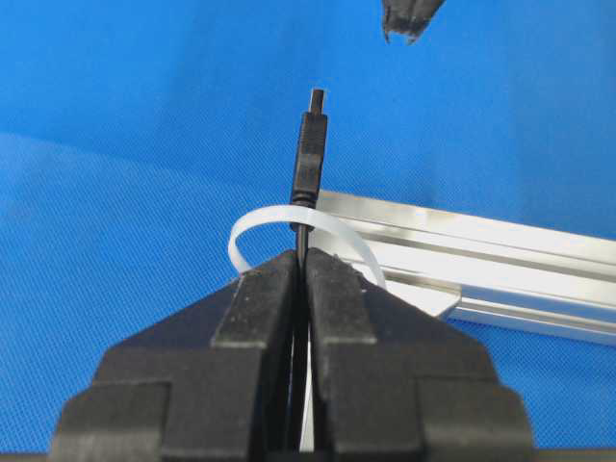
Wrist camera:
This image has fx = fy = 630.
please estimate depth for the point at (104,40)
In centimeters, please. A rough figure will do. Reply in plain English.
Relative to the camera, the point at (104,40) sits at a depth of 26 cm.
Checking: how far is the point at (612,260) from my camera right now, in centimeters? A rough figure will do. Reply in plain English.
Along the camera's viewing axis, the point at (612,260) is 20 cm out.
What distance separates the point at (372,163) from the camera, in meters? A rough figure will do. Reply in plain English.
Measured from the camera, the point at (372,163) is 0.24 m away.
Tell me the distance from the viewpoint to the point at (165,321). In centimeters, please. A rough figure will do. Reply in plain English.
The distance from the camera to the point at (165,321) is 10 cm.
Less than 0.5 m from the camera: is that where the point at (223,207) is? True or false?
true
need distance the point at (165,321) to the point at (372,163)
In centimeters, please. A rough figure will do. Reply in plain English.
Measured point to point, the point at (165,321) and the point at (372,163) are 16 cm apart.
